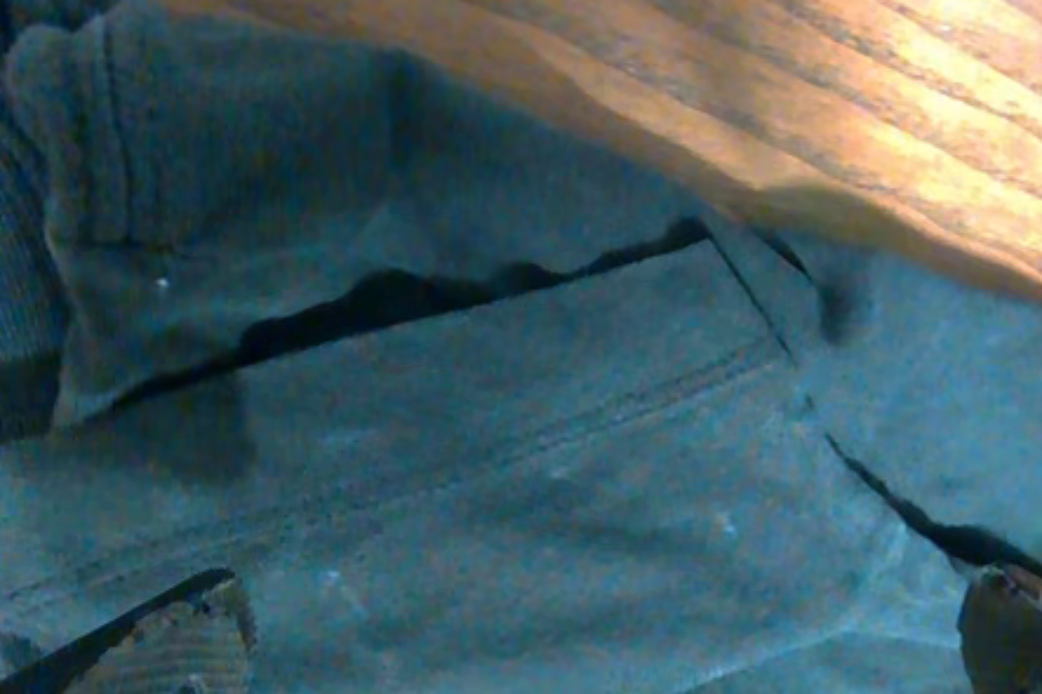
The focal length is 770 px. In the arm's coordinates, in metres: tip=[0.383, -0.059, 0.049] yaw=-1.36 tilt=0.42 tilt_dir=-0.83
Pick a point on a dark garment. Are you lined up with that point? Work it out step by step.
Dark garment: pixel (591, 445)
Where the gripper would land: (521, 478)
Error right in the image: about 0.013 m
Error up in the image: about 0.004 m
Image right, in the arm's axes = (cos(yaw), sin(yaw)) = (cos(-1.36), sin(-1.36)) = (0.209, -0.978)
Image up, in the arm's axes = (-sin(yaw), cos(yaw)) = (0.978, 0.209)
Move = error right * image right + error up * image up = 0.013 * (0.209, -0.978) + 0.004 * (0.978, 0.209) = (0.007, -0.012) m
New position = tip + move = (0.383, -0.059) + (0.007, -0.012) = (0.390, -0.071) m
Distance to move = sqrt(0.007^2 + (-0.012)^2) = 0.014 m
Lined up (within 0.02 m)? 0.014 < 0.02, so yes
